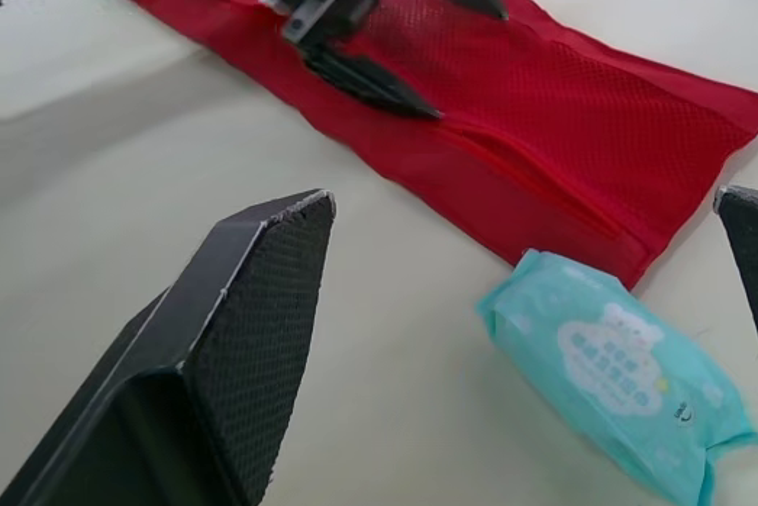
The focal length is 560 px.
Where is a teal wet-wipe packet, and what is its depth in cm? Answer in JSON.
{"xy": [628, 380], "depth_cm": 18.1}
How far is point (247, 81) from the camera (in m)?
0.350
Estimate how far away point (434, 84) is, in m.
0.330
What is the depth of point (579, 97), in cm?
31.0
